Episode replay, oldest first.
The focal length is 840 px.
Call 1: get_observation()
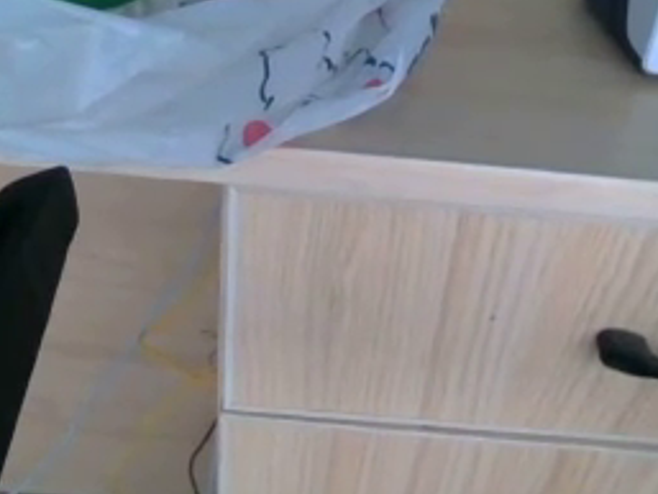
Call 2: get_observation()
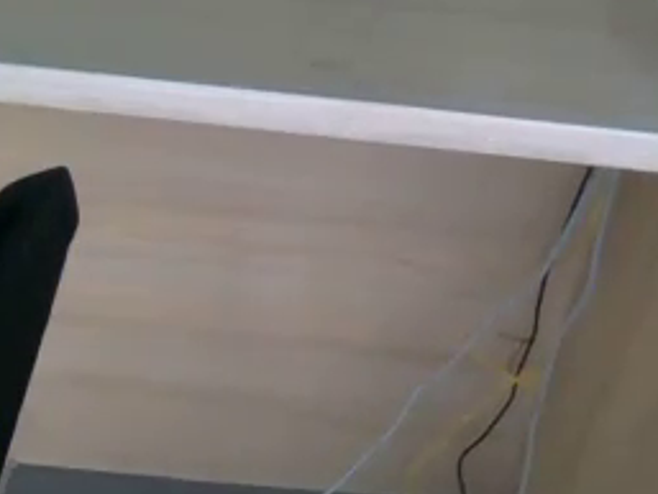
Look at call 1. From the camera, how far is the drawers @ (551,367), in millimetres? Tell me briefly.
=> 386 mm, roughly.
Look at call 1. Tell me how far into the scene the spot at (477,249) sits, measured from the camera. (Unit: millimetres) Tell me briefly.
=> Looks like 341 mm.
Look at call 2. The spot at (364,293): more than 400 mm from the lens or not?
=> Yes.
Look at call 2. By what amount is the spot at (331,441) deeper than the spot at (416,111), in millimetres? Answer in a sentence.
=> I'd say 807 mm.
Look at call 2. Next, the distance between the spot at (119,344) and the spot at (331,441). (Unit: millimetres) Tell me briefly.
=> Roughly 317 mm.
